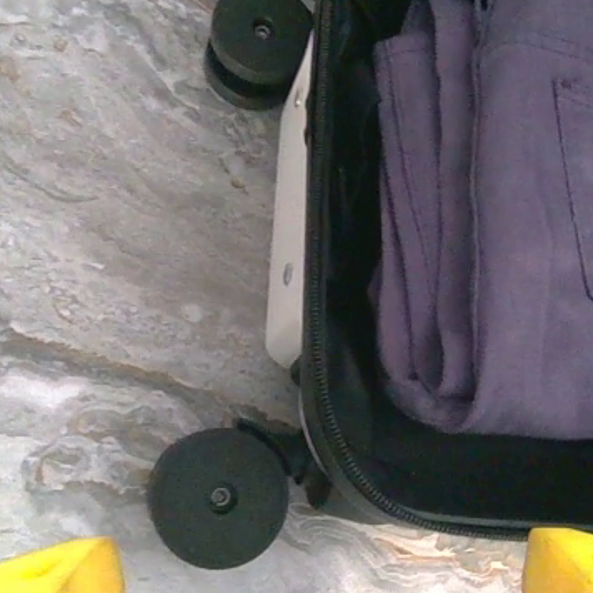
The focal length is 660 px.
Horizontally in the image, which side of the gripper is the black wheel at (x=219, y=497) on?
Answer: left
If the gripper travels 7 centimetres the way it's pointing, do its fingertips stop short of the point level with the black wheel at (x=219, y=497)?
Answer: yes
